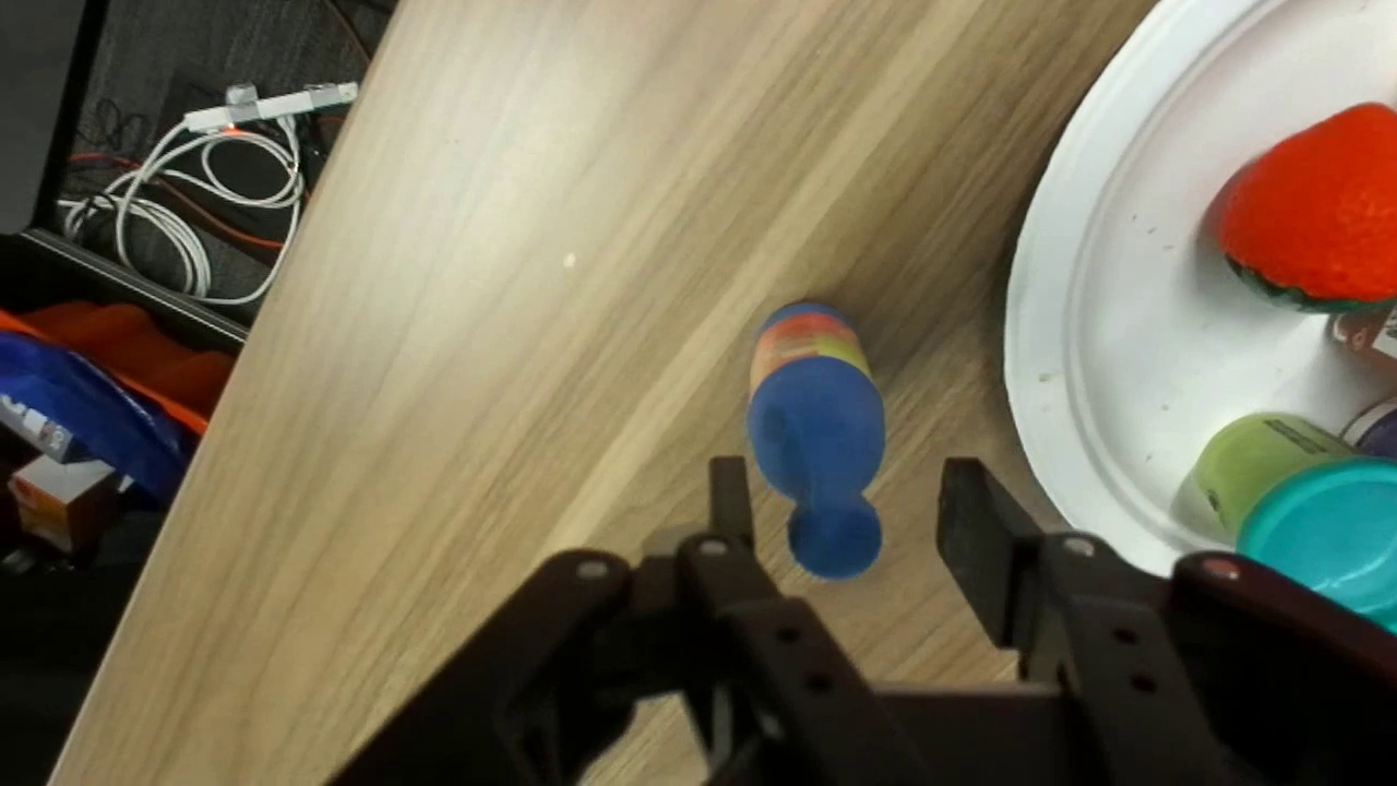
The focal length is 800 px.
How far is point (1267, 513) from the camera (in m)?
0.20
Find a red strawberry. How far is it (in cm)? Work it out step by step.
Pixel: (1314, 207)
Edges: (1299, 132), (1299, 307)
Span in pixels = 307 - 132 = 175 px
Physical span ≈ 4.3 cm
Distance = focal length × physical span / span in pixels = 800 × 4.3 / 175 = 19.7 cm
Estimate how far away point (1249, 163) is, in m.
0.22
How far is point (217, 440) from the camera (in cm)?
27.7
